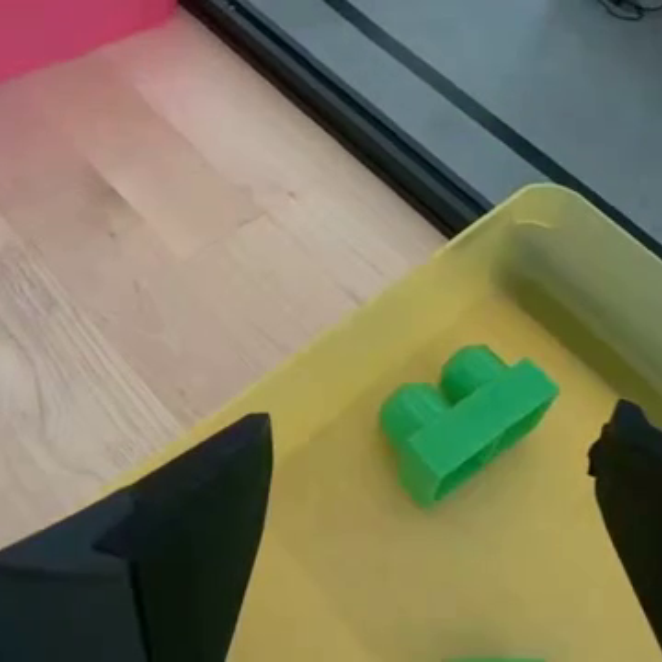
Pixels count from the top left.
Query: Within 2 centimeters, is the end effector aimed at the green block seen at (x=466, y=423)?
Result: Nope
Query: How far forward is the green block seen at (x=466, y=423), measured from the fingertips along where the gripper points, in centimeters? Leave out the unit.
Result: 8.3
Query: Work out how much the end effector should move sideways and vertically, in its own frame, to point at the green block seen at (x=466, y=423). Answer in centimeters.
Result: 2.1 to the right; 4.4 down
